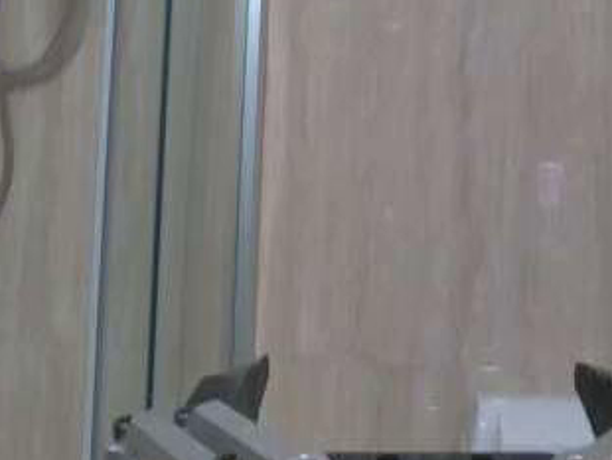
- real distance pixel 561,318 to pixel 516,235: 13 cm
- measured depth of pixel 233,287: 108 cm
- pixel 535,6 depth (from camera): 106 cm
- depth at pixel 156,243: 73 cm
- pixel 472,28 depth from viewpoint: 108 cm
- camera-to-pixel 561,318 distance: 103 cm
